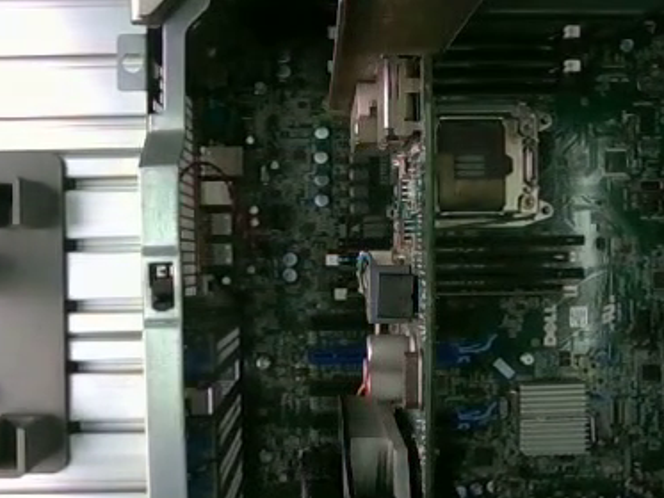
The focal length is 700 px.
Which one is closer up, the point at 127,329 or the point at 371,486? Reply in plain English.
Answer: Of the point at 127,329 and the point at 371,486, the one in front from the camera's view is the point at 371,486.
the point at 485,418 further from lens than the point at 180,383
(yes/no)
Answer: Yes
If I'm looking through this camera, how far away is the point at 216,374 in cm? Reply in plain English.
Answer: Measured from the camera, the point at 216,374 is 34.3cm away.
